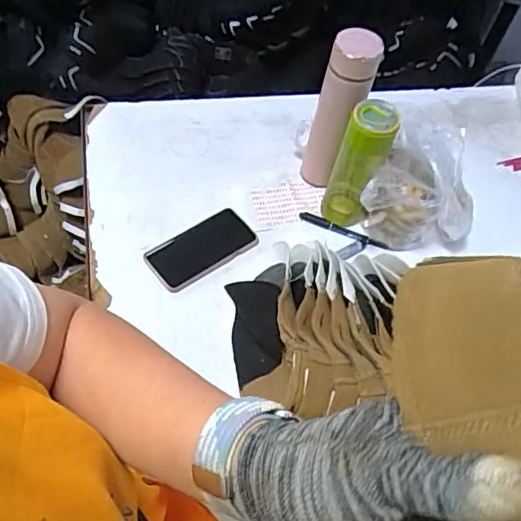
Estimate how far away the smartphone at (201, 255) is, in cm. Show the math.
Opposite edges: (156, 275), (246, 223)
Actual size across the line of sight ≈ 15.5 cm
Size in pixels = √((246 - 156)² + (275 - 223)²) = 104 px
Focal length ≈ 550 px
Distance = focal length × actual size / size in pixels = 550 × 15.5 / 104 = 82.0 cm
